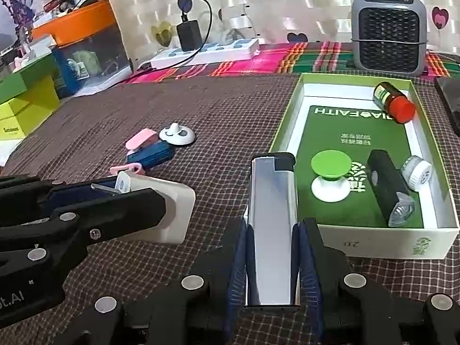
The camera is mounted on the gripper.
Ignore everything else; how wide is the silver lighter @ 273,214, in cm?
approximately 1.9 centimetres
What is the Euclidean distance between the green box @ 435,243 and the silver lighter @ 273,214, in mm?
approximately 121 millimetres
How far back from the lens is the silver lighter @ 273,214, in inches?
approximately 4.6 inches
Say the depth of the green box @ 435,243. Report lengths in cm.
approximately 16.0 centimetres
